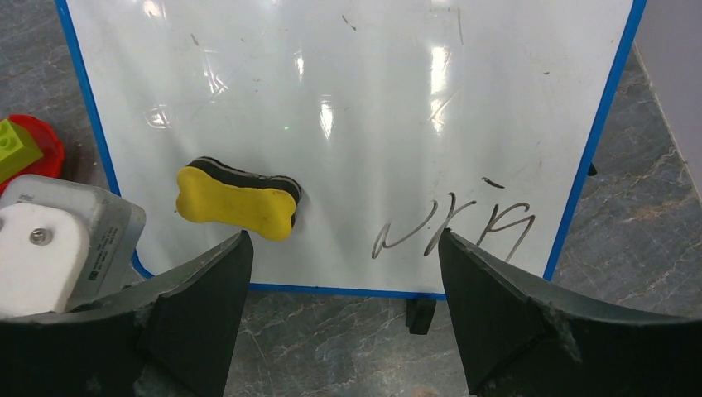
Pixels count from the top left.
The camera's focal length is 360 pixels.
**Question:** is the yellow eraser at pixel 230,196 down or up from the whiteboard at pixel 408,102 in the photo? one word answer
**Answer:** down

**Question:** Give the horizontal direction the yellow eraser has to move in to be centred in the image.
**Answer:** right

**Question:** Can you tell me if the whiteboard at pixel 408,102 is right or left of the yellow eraser in this shot?
**Answer:** right

